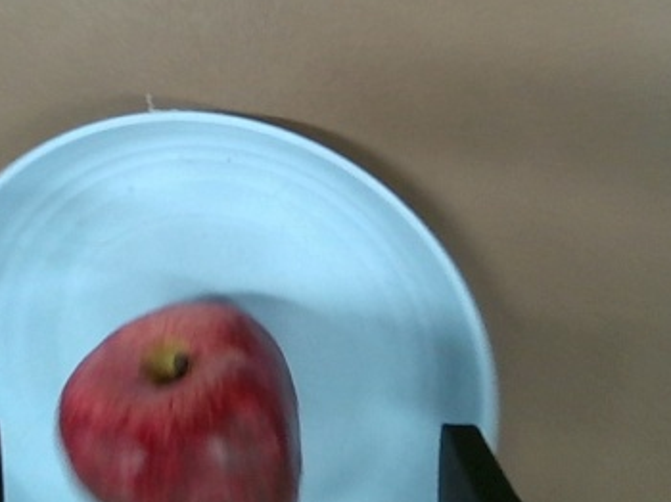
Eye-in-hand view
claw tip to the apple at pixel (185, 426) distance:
0.039 metres.
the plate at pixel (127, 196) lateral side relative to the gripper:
Left.
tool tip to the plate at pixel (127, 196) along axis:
0.098 metres.
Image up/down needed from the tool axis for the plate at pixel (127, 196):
Up.
